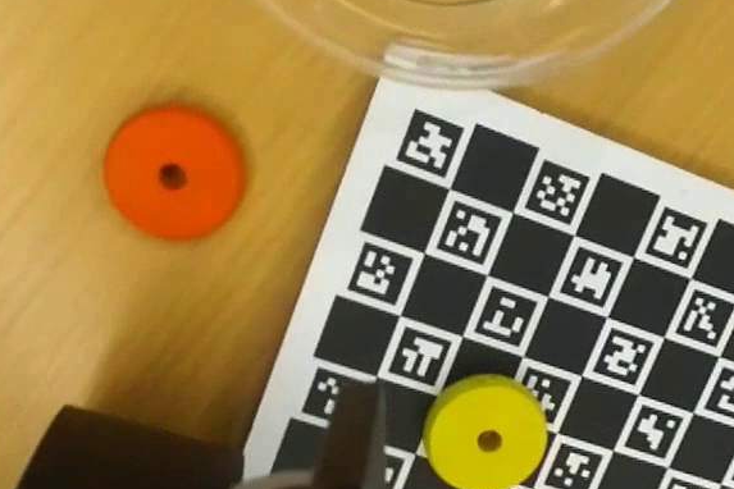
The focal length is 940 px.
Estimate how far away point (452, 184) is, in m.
0.268
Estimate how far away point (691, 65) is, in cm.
27.4
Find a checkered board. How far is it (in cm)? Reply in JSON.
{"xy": [534, 257], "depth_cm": 27.7}
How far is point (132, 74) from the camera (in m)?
0.255
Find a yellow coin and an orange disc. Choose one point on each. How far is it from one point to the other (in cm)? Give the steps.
Yellow coin: pixel (483, 426), depth ≈ 27.9 cm
Orange disc: pixel (176, 168), depth ≈ 25.9 cm
Difference in the image plane ≈ 11.3 cm
Depth difference = 27.9 - 25.9 = 2.0 cm
Straight-line distance = sqrt(difference in the image plane^2 + depth difference^2) = sqrt(11.3^2 + 2.0^2) = 11.5 cm
